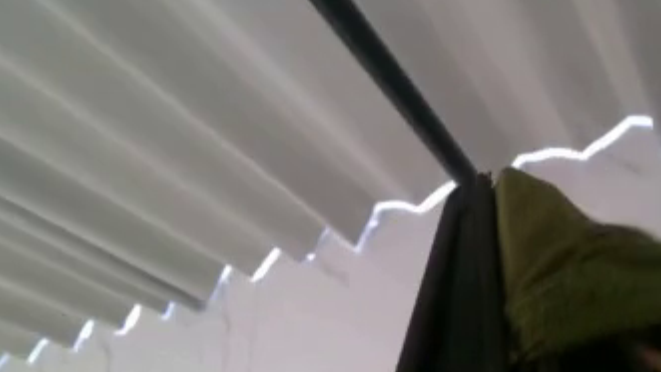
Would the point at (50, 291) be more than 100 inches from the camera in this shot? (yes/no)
No.
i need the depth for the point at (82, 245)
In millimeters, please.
1713 millimeters.
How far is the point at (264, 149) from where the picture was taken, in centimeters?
141.0 centimeters.
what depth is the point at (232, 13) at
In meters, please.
1.140 meters.
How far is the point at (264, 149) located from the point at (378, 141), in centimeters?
24.0 centimeters.
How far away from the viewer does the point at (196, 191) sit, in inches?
60.2 inches.
